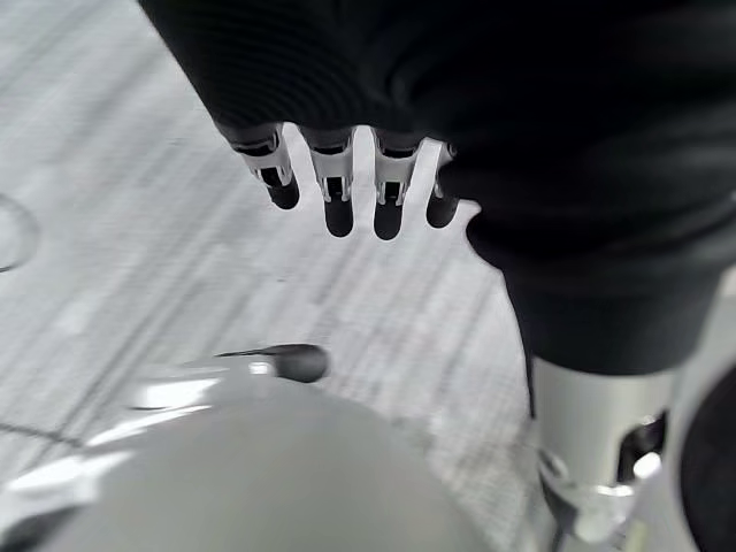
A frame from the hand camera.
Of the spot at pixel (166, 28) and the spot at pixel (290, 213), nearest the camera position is the spot at pixel (166, 28).
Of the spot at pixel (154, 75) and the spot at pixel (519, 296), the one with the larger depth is the spot at pixel (154, 75).
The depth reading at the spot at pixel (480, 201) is 6.9 cm.
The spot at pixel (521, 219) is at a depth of 6.5 cm.
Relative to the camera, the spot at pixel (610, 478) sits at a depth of 7.9 cm.
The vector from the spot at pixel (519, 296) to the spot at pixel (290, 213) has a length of 57.8 cm.
